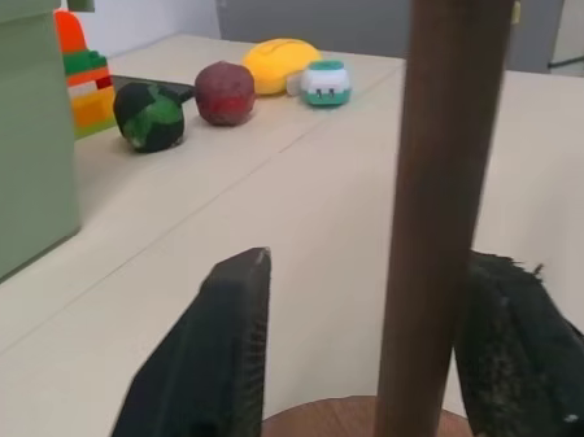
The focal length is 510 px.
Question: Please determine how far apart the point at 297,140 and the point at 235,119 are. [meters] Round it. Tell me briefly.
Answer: The estimated distance from the point at 235,119 to the point at 297,140 is 0.07m.

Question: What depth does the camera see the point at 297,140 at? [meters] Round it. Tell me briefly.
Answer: The distance between the lens and the point at 297,140 is 0.44m.

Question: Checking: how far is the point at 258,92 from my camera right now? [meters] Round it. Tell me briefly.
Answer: The camera sees the point at 258,92 at a depth of 0.54m.

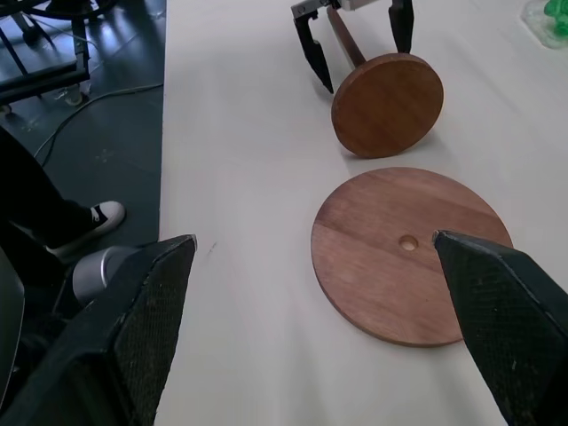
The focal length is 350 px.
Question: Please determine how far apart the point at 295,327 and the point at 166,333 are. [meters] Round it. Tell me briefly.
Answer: The estimated distance from the point at 166,333 to the point at 295,327 is 0.17m.

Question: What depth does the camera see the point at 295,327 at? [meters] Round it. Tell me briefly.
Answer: The distance between the lens and the point at 295,327 is 0.24m.

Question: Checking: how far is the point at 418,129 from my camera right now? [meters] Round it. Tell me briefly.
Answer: The camera sees the point at 418,129 at a depth of 0.29m.

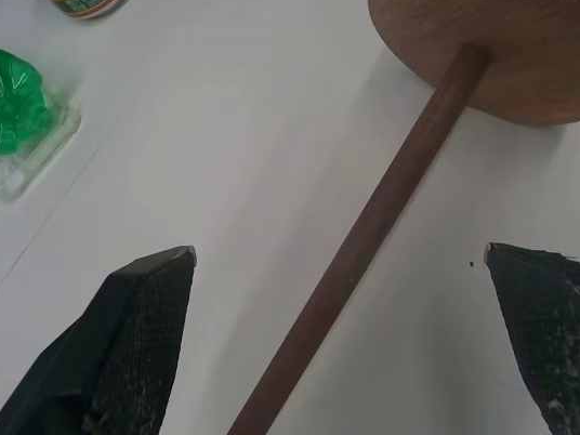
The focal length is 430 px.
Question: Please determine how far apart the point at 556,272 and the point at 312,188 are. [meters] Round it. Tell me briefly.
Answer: The estimated distance from the point at 312,188 to the point at 556,272 is 0.14m.

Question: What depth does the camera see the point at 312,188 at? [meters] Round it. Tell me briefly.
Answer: The distance between the lens and the point at 312,188 is 0.20m.

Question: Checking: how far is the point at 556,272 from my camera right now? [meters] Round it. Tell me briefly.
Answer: The camera sees the point at 556,272 at a depth of 0.07m.

